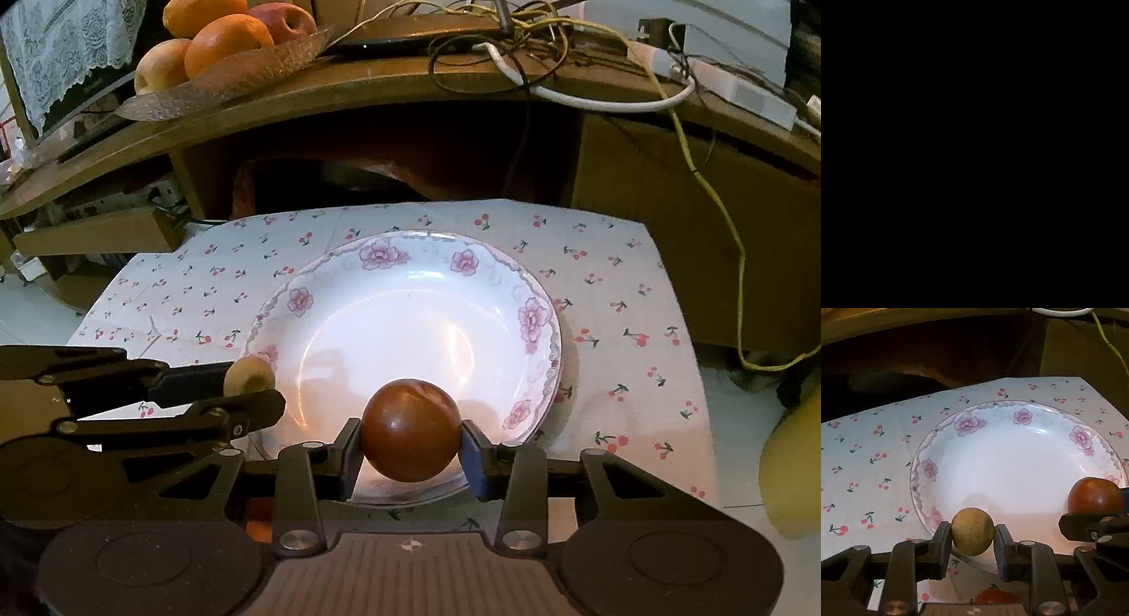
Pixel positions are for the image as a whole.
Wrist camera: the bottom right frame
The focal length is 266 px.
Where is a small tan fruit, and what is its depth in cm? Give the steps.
Location: (971, 536)
Opposite edges: (971, 507), (971, 556)
Size in pixels = 556 − 507 = 49 px
Actual size ≈ 2.7 cm
Distance = focal length × actual size / size in pixels = 266 × 2.7 / 49 = 14.7 cm
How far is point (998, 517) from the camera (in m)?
0.212
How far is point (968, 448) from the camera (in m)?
0.255
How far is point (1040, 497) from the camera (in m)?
0.224
